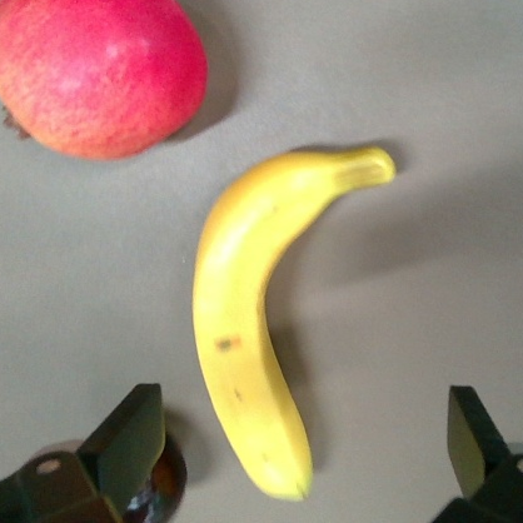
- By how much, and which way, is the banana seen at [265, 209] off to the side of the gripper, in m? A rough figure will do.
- 0.02 meters left.
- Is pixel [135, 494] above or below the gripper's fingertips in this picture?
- In the picture, pixel [135, 494] is below the gripper's fingertips.
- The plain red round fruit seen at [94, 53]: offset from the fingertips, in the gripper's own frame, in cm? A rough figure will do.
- 7 centimeters left, 12 centimeters up, 1 centimeter forward.
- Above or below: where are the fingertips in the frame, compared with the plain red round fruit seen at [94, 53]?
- The fingertips appear below the plain red round fruit seen at [94, 53] in the frame.
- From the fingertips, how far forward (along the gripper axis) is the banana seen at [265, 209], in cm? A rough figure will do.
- 5 centimeters.
